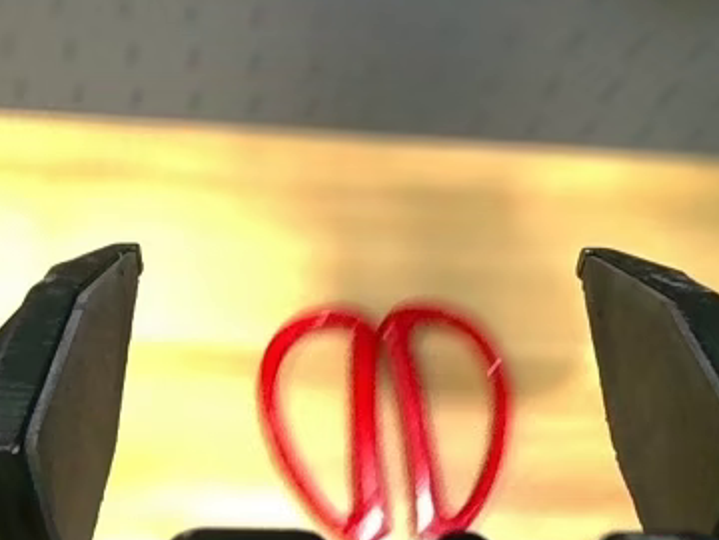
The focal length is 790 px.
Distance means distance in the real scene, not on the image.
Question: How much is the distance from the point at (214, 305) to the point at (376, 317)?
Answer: 0.062 m.

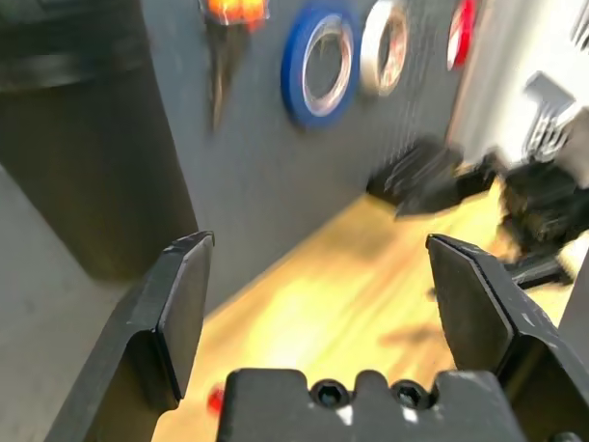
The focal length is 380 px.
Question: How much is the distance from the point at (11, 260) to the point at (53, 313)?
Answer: 0.056 m.

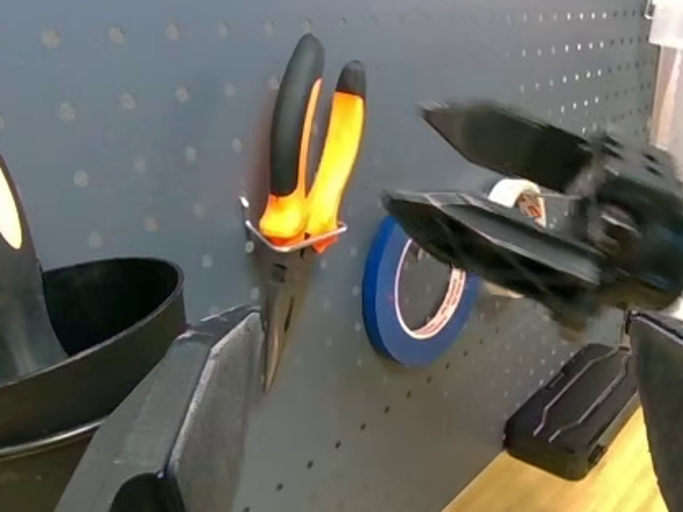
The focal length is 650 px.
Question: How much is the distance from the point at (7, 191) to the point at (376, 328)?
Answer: 0.247 m.

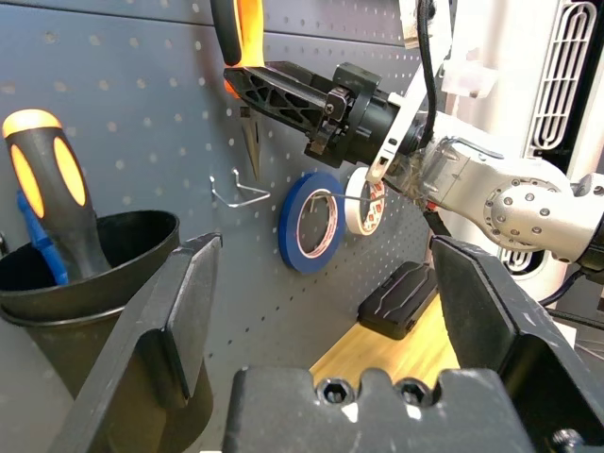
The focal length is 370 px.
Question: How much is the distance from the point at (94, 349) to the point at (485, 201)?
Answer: 0.239 m.

